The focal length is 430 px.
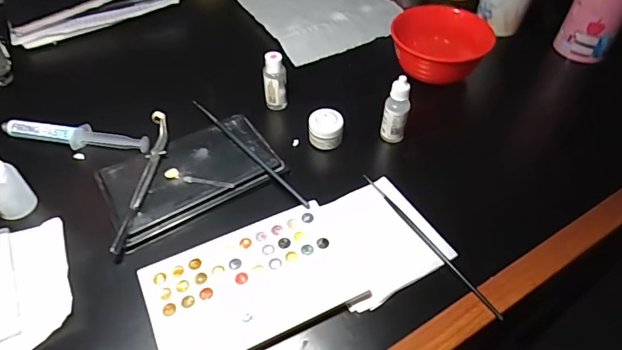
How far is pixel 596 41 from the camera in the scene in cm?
50.2

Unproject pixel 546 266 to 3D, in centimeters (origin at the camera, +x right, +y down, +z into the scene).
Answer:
(18.5, 7.2, 34.1)

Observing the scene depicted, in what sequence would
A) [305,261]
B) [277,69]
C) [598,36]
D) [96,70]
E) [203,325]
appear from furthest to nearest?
[96,70] > [598,36] > [277,69] > [305,261] > [203,325]

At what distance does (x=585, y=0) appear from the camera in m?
0.491

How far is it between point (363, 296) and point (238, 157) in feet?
0.554

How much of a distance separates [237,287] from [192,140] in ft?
0.536

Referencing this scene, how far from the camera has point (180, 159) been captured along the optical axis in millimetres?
401

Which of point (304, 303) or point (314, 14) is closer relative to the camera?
point (304, 303)

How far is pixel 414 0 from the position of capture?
63.5cm

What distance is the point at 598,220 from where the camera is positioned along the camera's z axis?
372 millimetres

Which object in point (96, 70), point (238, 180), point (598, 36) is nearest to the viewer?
point (238, 180)

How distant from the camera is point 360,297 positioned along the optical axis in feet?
1.071

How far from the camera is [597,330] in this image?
105.9 centimetres

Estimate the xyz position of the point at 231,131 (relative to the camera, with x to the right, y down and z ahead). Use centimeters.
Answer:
(-7.7, -4.3, 42.4)

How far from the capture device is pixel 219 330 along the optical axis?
304 millimetres

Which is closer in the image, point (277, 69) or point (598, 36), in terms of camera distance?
point (277, 69)

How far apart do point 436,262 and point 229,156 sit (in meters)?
0.204

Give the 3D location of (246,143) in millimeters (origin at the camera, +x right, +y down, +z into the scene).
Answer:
(-62, -30, 415)

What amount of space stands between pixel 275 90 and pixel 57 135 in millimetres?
216

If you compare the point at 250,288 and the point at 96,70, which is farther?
the point at 96,70

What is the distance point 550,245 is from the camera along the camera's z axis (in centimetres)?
35.3

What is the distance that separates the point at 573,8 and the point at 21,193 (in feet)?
2.004

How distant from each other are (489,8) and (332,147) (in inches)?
11.59
